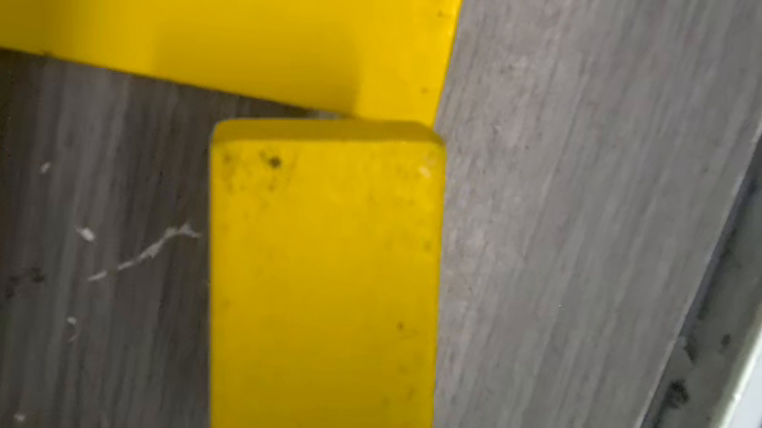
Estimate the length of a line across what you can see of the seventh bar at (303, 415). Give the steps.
Physical size ≈ 2.6 cm
Edge pixels: (211, 415), (432, 416)
Apparent size = √((432 − 211)² + (416 − 415)²) = 221 px
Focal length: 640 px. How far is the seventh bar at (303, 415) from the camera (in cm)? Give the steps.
Distance from the camera = focal length × physical size ÷ apparent size = 640 × 2.6 ÷ 221 = 7.5 cm
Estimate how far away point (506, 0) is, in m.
0.12
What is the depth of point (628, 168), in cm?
13.1
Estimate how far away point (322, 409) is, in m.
0.08
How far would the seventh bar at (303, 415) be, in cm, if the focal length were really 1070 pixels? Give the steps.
Distance from the camera = focal length × physical size ÷ apparent size = 1070 × 2.6 ÷ 221 = 12.6 cm
